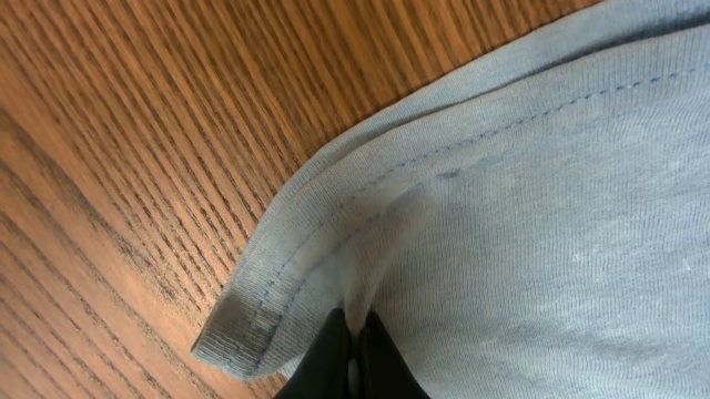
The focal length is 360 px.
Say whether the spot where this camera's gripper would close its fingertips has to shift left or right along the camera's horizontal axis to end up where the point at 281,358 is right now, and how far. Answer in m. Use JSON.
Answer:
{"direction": "left", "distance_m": 0.019}

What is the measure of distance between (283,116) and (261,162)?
12 millimetres

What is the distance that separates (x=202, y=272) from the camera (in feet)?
0.313

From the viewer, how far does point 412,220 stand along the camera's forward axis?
0.090 metres

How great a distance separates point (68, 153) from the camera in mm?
89

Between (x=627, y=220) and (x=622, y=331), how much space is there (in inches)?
1.23

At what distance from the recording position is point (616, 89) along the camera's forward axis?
82 millimetres

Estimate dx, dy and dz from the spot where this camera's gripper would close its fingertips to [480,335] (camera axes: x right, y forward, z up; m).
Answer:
(0.034, 0.000, -0.002)

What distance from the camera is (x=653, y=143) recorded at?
0.276ft

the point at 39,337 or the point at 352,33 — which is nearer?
the point at 352,33

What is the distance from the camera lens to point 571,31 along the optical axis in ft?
0.260

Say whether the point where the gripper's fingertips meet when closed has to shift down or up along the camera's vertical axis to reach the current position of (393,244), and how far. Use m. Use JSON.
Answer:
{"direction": "up", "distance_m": 0.023}

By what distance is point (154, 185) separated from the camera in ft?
0.298

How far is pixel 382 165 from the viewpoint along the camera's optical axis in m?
0.086

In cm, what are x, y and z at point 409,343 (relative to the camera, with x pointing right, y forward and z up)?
(1.4, 9.6, -3.8)

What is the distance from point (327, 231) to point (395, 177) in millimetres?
21

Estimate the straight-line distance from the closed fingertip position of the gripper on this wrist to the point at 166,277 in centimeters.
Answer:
5.2

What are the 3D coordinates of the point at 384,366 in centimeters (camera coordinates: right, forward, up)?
(0.5, 6.4, -3.0)

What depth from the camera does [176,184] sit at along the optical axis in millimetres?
90

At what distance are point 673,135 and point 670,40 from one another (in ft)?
0.070

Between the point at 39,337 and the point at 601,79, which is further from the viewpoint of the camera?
the point at 39,337

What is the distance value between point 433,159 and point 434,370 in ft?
0.190

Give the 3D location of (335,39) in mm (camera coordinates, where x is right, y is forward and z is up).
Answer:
(-5, 82, 37)

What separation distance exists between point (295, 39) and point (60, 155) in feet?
0.217
